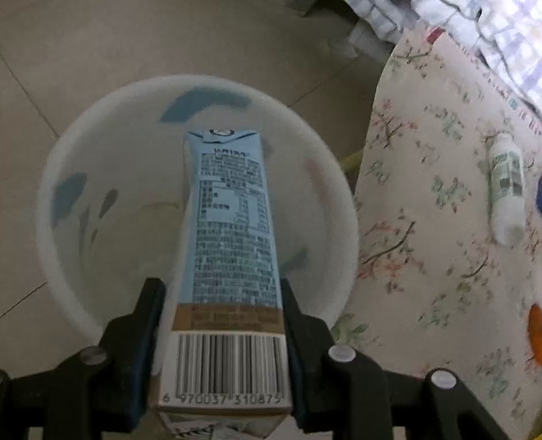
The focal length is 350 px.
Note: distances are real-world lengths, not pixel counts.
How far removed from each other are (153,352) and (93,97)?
22.70 inches

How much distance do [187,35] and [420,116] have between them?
22.74 inches

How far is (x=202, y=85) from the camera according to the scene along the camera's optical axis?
21.4cm

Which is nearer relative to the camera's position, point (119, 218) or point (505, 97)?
point (119, 218)

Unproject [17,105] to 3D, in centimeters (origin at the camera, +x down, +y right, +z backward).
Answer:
(-19.7, -43.1, -46.5)

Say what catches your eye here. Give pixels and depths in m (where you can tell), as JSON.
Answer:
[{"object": "checked quilt", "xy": [516, 4]}, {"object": "white trash bin", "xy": [71, 169], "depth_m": 0.171}, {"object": "light blue milk carton", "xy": [228, 243], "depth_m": 0.105}]

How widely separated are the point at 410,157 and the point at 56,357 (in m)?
0.45

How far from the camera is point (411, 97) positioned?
287 millimetres

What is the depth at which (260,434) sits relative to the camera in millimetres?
85

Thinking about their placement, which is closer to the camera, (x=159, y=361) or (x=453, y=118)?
(x=159, y=361)

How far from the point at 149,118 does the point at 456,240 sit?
0.767ft

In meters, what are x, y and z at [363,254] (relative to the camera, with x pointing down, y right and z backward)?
(0.022, 0.058, -0.212)

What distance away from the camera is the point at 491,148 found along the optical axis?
0.29m

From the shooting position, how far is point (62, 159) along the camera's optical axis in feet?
0.52

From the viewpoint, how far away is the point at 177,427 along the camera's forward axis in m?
0.08

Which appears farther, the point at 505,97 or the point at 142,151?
the point at 505,97

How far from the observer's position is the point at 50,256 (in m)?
0.14

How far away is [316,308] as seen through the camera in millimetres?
195
